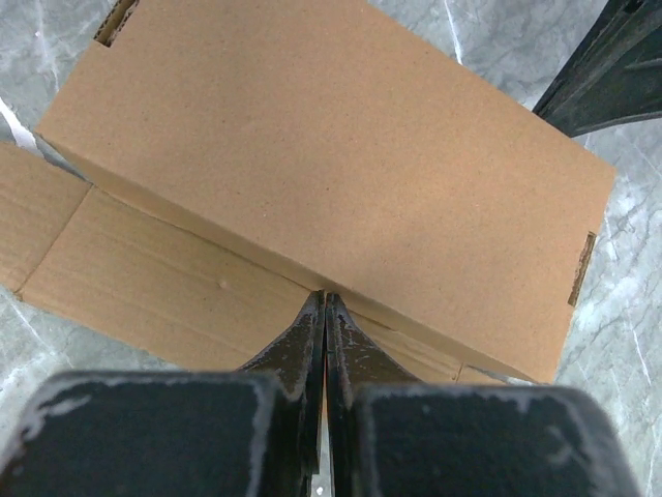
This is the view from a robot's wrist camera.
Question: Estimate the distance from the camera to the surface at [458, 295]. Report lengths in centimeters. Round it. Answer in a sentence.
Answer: The depth of the surface at [458, 295] is 14 centimeters.

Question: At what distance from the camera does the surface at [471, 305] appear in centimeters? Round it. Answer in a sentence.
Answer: The surface at [471, 305] is at a depth of 14 centimeters.

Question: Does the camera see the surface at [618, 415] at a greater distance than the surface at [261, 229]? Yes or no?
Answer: yes

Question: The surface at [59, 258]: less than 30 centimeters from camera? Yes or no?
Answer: yes

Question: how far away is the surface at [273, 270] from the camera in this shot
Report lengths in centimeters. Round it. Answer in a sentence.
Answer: The distance from the camera to the surface at [273, 270] is 16 centimeters.

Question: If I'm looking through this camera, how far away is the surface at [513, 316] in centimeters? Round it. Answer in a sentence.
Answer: The distance from the camera to the surface at [513, 316] comes out to 14 centimeters.

